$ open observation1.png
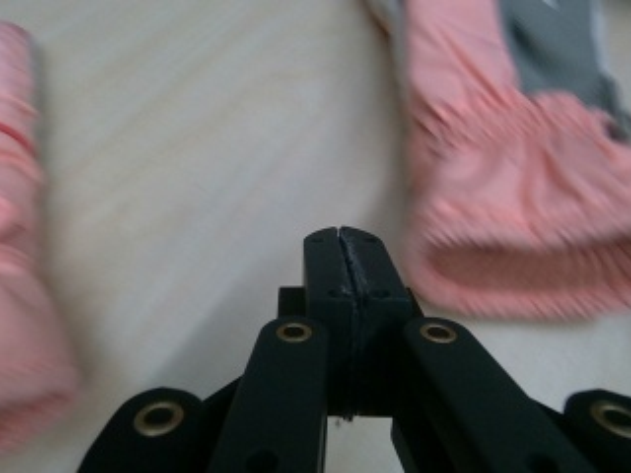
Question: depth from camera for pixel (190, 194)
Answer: 6.9 inches

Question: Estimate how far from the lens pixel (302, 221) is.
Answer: 6.8 inches

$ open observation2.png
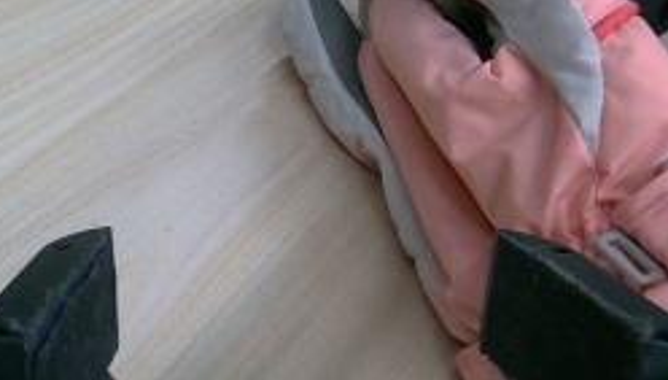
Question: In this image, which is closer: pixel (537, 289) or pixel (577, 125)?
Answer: Pixel (537, 289)

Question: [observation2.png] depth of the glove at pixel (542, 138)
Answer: 5.7 inches

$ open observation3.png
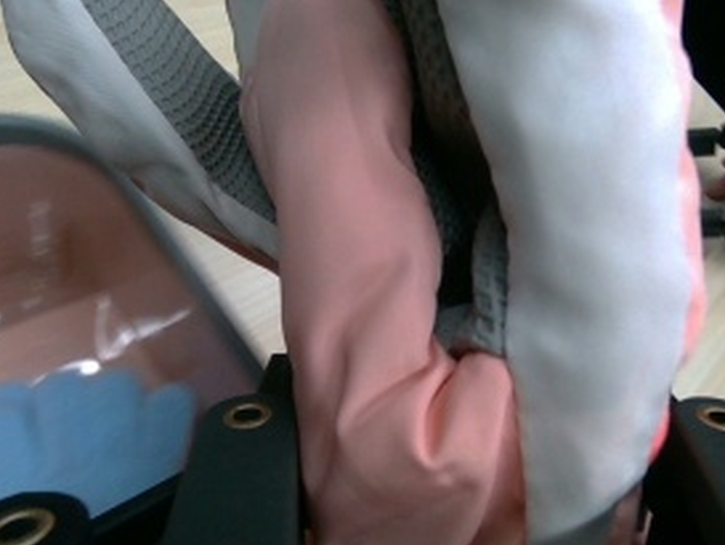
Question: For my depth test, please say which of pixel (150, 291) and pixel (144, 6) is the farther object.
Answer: Pixel (150, 291)

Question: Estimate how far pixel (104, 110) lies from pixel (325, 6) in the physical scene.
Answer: 1.3 inches

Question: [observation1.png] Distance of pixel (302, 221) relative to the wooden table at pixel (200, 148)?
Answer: 2.2 inches

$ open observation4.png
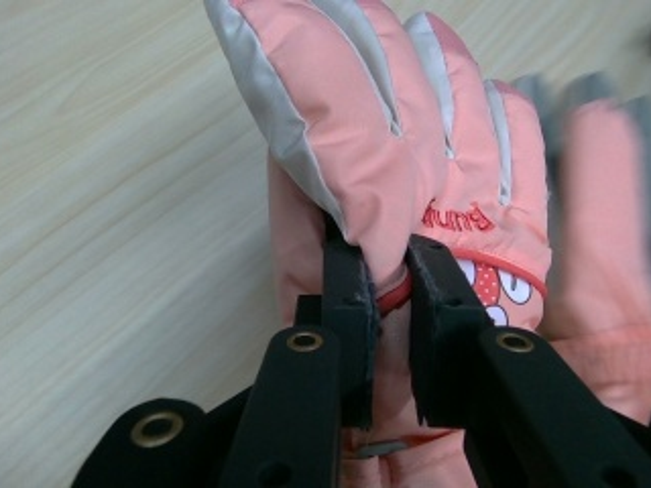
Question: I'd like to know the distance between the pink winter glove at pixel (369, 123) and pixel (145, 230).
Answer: 5.5 inches

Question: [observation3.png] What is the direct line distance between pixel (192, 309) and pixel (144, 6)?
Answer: 5.1 inches

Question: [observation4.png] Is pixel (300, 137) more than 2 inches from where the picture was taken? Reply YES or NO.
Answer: YES

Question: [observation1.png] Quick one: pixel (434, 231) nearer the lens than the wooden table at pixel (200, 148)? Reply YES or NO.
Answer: YES

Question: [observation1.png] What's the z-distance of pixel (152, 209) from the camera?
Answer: 6.7 inches

